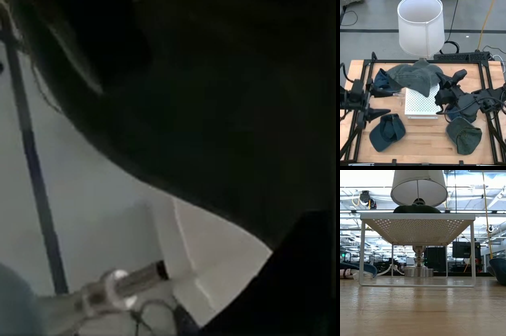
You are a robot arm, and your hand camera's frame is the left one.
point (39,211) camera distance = 219 cm
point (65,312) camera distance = 49 cm
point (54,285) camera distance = 208 cm
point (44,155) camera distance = 237 cm
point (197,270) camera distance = 31 cm
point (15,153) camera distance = 223 cm
